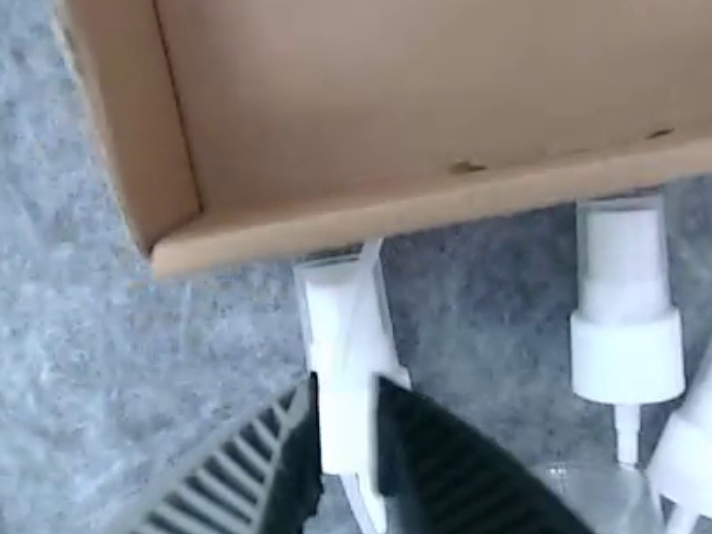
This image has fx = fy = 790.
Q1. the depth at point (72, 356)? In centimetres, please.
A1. Around 17.3 cm.

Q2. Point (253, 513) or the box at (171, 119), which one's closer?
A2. point (253, 513)

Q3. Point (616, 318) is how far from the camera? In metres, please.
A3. 0.153 m, roughly.

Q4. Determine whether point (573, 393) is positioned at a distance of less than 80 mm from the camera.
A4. no

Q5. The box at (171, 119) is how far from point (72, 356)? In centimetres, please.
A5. About 5.7 cm apart.

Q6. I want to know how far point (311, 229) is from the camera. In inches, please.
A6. I'd say 4.6 in.

